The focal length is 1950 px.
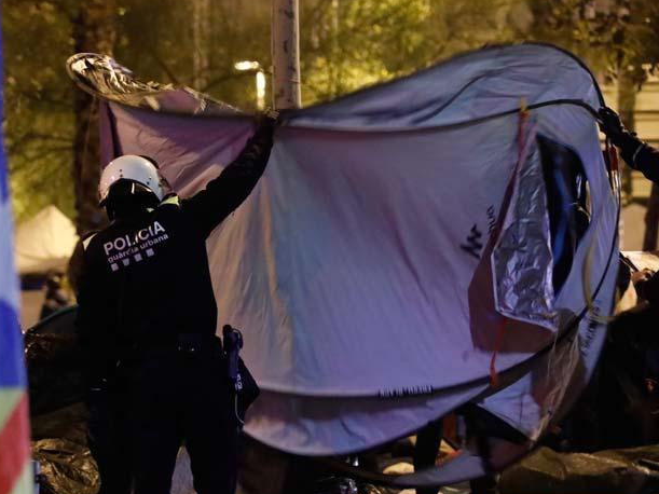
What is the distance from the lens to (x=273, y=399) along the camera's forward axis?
959 cm

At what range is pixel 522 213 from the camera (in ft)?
30.0

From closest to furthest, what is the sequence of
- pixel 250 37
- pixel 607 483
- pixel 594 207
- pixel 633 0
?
pixel 594 207 → pixel 607 483 → pixel 633 0 → pixel 250 37

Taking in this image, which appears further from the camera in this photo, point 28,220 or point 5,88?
point 28,220

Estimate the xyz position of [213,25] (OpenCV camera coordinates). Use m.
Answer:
(-2.29, -4.35, 38.30)

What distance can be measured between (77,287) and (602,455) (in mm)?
6190

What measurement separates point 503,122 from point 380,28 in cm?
3140

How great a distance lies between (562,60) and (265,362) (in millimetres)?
2061

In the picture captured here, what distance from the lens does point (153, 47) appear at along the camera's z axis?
37.4 meters

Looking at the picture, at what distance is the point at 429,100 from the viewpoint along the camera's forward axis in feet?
30.1

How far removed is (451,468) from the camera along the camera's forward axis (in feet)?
30.1

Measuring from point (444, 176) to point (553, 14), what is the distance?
1720 cm

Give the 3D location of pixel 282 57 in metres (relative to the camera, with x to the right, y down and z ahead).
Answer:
(-0.33, -1.32, 13.59)

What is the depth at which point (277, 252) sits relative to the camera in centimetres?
954

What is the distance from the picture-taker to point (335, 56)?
1519 inches

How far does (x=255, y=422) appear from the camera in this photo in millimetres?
9618

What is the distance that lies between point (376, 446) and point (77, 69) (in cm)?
250

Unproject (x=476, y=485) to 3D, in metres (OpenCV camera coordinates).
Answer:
(1.02, 1.67, 13.62)

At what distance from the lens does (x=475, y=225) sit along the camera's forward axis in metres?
9.28

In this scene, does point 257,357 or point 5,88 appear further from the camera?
point 5,88

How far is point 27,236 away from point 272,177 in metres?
28.8

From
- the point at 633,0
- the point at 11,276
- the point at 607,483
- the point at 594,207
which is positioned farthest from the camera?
the point at 633,0

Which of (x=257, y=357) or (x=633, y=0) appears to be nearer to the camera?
(x=257, y=357)
